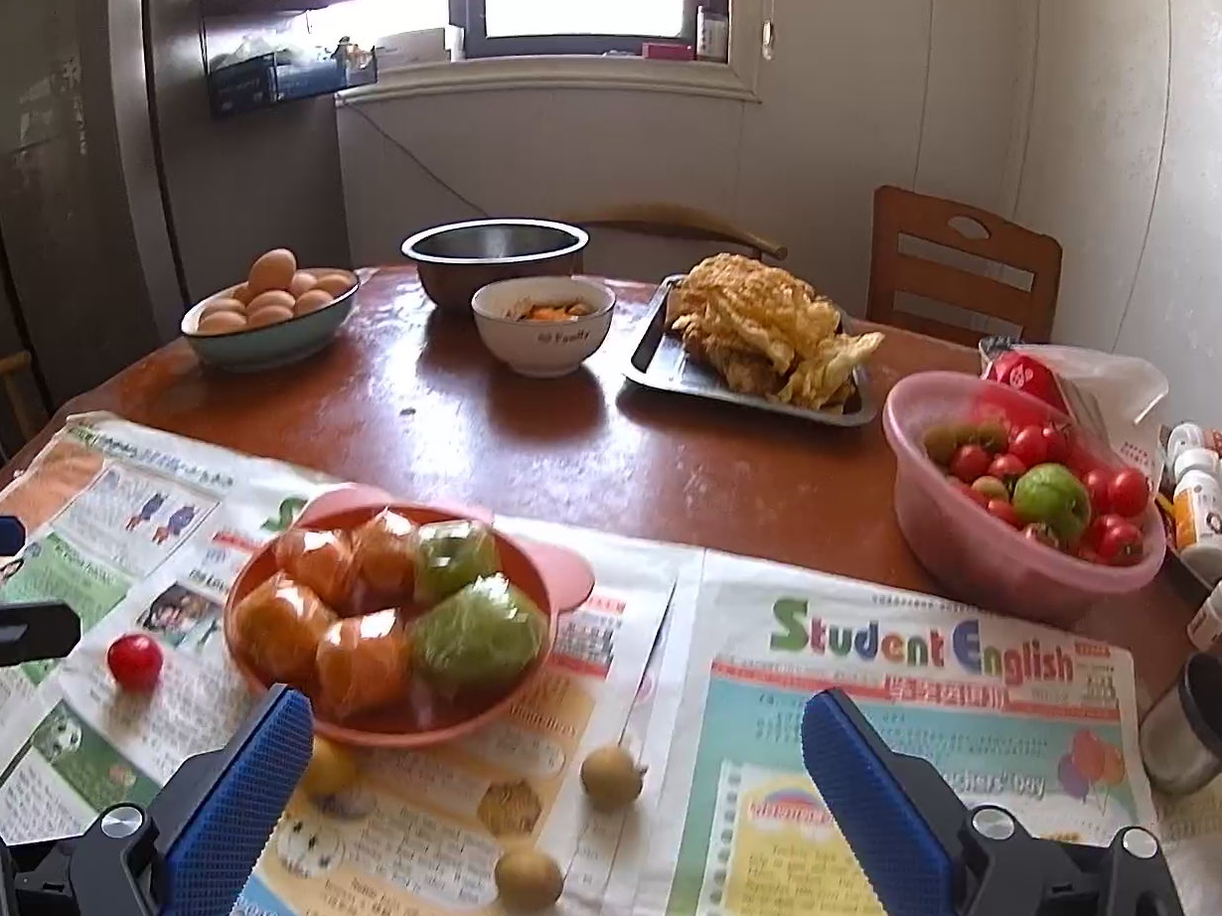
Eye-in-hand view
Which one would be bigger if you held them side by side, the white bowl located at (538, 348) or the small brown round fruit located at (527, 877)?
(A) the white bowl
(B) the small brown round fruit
(A) the white bowl
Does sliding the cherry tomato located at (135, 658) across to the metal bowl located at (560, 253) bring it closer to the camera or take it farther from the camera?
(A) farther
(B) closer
(A) farther
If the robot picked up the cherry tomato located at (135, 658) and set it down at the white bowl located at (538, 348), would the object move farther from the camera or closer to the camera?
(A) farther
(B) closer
(A) farther
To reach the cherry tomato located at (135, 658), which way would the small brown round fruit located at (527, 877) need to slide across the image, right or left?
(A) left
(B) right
(A) left
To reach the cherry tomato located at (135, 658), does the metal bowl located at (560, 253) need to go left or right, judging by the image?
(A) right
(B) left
(B) left
